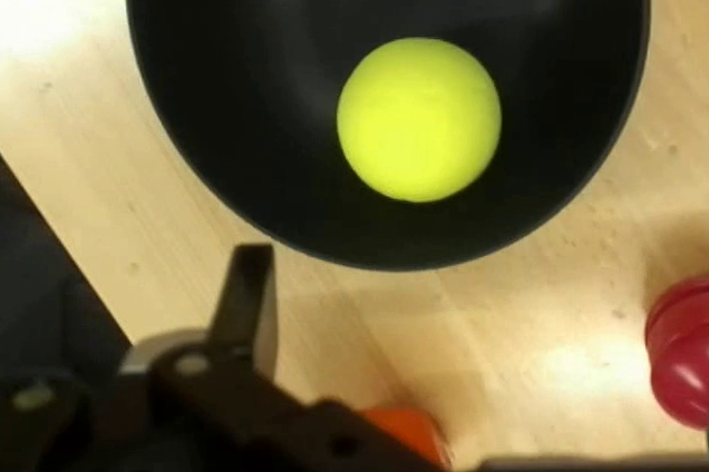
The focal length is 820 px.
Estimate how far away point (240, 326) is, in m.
0.123
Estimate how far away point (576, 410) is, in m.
0.361
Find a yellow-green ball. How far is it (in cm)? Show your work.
Pixel: (419, 106)
Endpoints: (419, 38), (419, 202)
Apparent size = 202 - 38 = 164 px
Real size ≈ 5.5 cm
Depth = focal length · real size / apparent size = 820 · 5.5 / 164 = 27.5 cm
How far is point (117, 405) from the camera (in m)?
0.107
